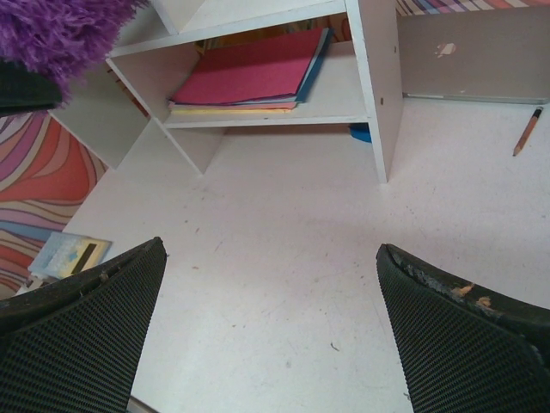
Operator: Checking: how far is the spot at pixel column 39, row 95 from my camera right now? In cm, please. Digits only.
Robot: 25.9
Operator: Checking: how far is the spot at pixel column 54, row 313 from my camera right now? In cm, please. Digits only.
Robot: 7.6
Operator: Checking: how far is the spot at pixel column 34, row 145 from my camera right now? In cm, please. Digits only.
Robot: 66.8
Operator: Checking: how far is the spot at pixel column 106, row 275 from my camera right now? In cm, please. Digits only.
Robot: 10.1
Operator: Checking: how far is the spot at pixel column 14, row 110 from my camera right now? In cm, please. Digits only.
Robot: 25.8
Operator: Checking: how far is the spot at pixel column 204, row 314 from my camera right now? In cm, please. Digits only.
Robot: 44.7
